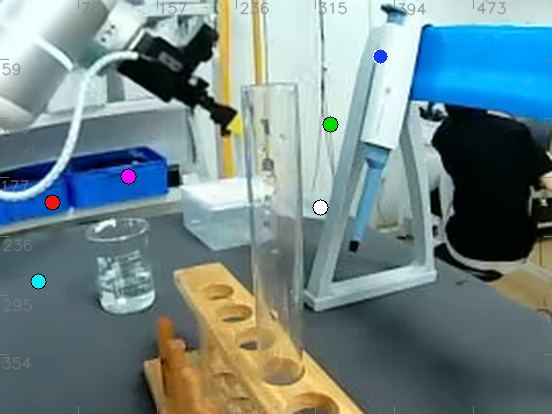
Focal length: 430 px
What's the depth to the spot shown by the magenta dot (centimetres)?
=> 171.4 centimeters
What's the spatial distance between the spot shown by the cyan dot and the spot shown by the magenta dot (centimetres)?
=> 128.6 centimeters
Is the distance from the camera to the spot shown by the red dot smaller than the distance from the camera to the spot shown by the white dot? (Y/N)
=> N
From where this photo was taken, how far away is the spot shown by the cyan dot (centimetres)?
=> 48.4 centimeters
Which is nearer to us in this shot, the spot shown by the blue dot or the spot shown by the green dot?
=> the spot shown by the blue dot
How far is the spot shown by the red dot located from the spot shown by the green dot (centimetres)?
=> 177.7 centimeters
